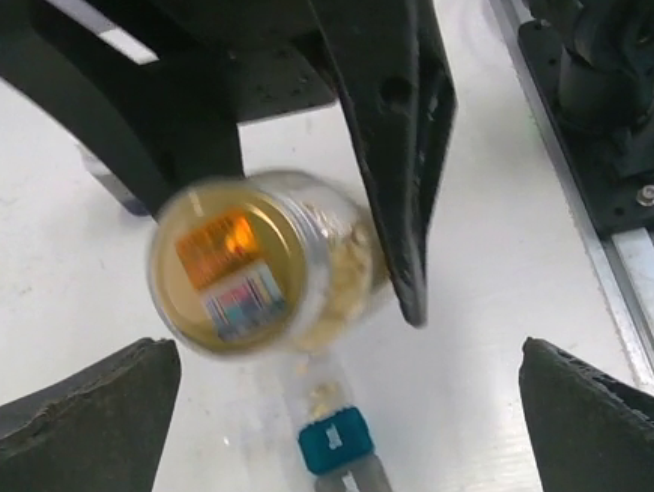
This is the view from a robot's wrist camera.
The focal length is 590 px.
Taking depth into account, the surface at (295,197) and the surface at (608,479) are 8.5 cm apart.
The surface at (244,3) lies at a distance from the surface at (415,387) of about 26.2 cm.
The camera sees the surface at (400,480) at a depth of 32.8 cm.
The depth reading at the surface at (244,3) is 14.6 cm.
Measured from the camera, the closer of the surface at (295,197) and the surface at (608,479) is the surface at (608,479).
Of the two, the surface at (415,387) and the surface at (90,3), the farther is the surface at (415,387).
